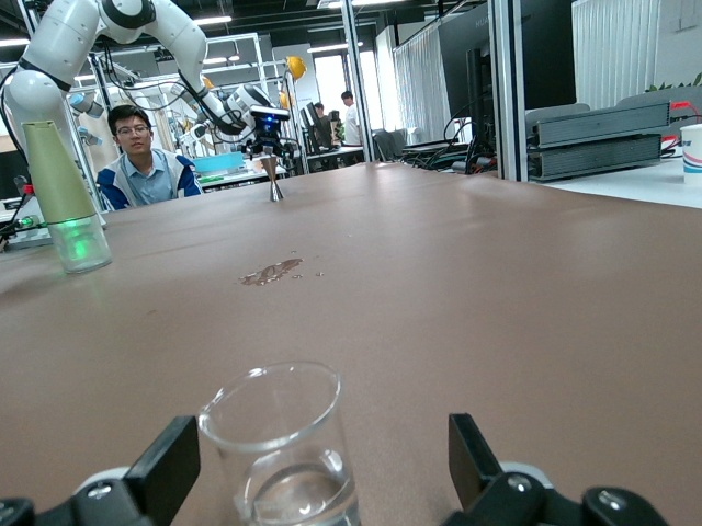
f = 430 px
Prompt: TCP to the cup located at (274, 427), side/vertical/depth components?
Response: left 0.030 m, down 0.032 m, forward 0.055 m

